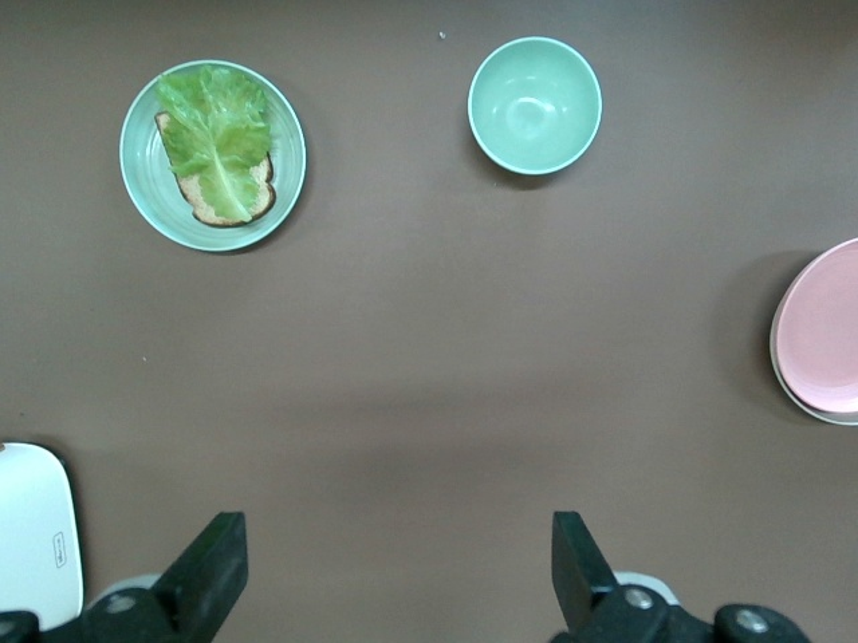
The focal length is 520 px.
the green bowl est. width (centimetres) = 13.6
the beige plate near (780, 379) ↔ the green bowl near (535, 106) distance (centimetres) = 40.0
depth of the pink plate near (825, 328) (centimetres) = 57.3
